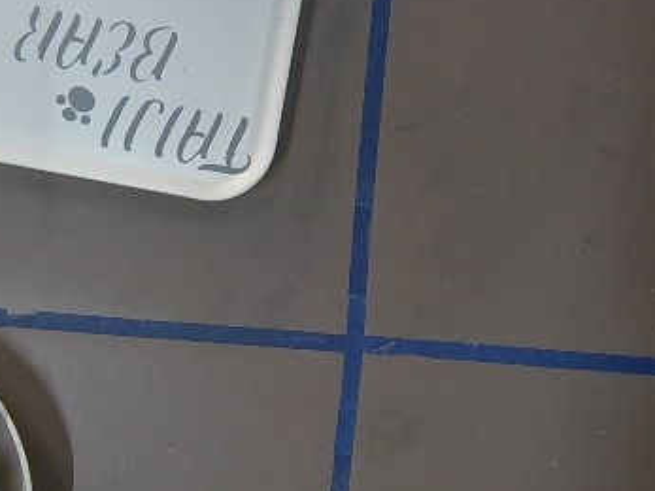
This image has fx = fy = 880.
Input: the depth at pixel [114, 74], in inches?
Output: 18.5
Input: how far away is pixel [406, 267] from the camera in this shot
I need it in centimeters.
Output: 48.1
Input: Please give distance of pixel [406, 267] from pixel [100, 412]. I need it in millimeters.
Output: 187
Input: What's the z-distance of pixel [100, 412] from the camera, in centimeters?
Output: 48.0
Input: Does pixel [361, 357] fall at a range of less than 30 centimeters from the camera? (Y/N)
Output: N.
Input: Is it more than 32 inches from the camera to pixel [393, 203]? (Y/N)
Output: N.
